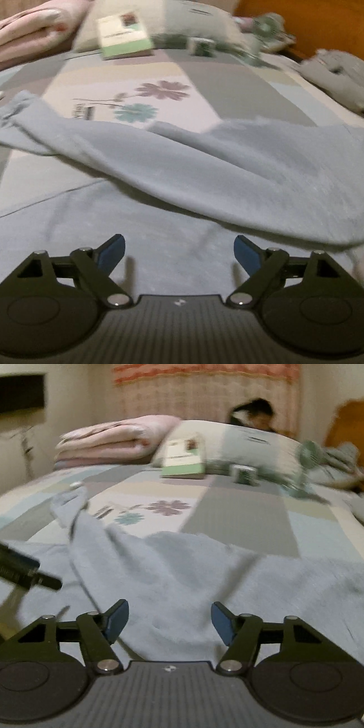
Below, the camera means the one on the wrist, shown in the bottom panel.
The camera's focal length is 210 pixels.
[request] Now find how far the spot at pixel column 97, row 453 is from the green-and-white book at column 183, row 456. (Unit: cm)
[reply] 64.7 centimetres
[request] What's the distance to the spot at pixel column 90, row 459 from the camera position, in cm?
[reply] 117.3 centimetres
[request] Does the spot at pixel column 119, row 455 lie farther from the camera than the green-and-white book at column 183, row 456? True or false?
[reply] true
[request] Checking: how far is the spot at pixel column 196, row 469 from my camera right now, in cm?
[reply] 76.2 centimetres
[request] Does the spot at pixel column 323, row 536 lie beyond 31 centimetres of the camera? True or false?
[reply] true
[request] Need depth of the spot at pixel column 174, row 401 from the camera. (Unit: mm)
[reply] 2138 millimetres
